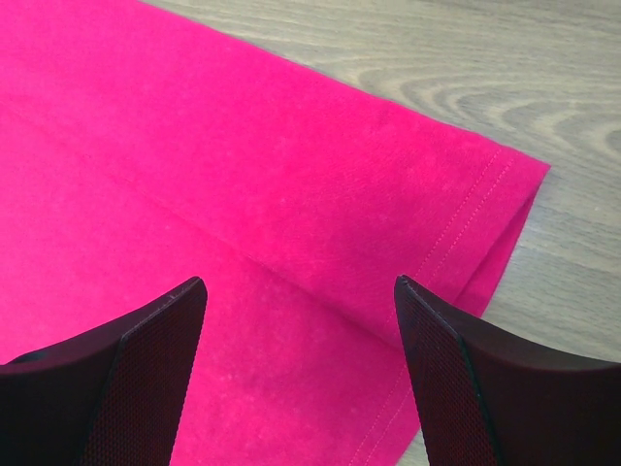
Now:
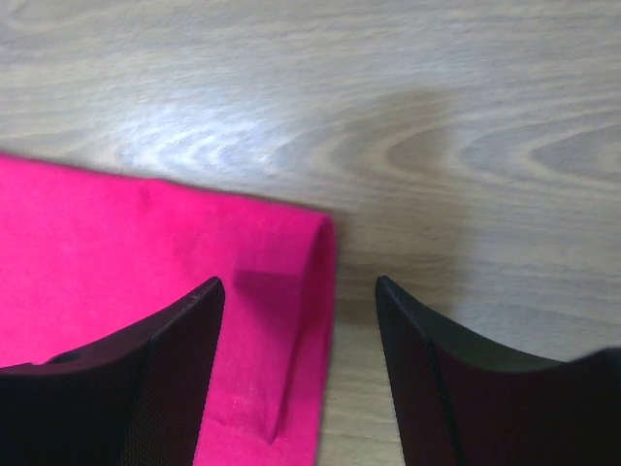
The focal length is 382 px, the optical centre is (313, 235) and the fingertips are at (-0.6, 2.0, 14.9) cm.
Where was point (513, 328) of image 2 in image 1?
out of view
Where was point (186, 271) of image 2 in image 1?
[395, 184]
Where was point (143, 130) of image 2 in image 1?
[396, 63]
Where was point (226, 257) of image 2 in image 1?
[436, 180]
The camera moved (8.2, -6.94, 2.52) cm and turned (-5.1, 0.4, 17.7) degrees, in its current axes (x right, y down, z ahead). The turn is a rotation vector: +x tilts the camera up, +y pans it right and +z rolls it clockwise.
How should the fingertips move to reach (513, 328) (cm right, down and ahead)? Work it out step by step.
Match in image 1: out of view, so can't triangulate
Estimated depth: about 14.5 cm
Right of the camera = (x - centre x) * depth / focal length = (513 - 313) * 14.5 / 382 = 7.6 cm
Down from the camera = (y - centre y) * depth / focal length = (328 - 235) * 14.5 / 382 = 3.5 cm
Offset = (right, down, depth) - fingertips = (7.6, 3.5, 14.5) - (-0.6, 2.0, 14.9) = (8.2, 1.5, -0.4) cm
Between the fingers? no
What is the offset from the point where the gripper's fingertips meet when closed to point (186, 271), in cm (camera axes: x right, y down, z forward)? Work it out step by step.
Match in image 1: (395, 184)
Lens distortion: small
With the camera's turn undone = (395, 184) rotated by (5.1, -0.4, -17.7) degrees = (369, 127)
Shift in x = 369 - 186 = 183 px
Pixels from centre = 369 - 313 = 56 px
Depth = (focal length * move right - pixels from centre * move ahead) / shift = (382 * 8.2 - 56 * 2.52) / 183 = (3132.4 - 141.12) / 183 = 2991.28 / 183 = 16.3 cm
Right of the camera = (x - centre x) * depth / focal length = (186 - 313) * 16.3 / 382 = -5.4 cm
Down from the camera = (y - centre y) * depth / focal length = (271 - 235) * 16.3 / 382 = 1.5 cm
Offset = (right, down, depth) - fingertips = (-5.4, 1.5, 16.3) - (-0.6, 2.0, 14.9) = (-4.8, -0.5, 1.4) cm
Between the fingers? maybe
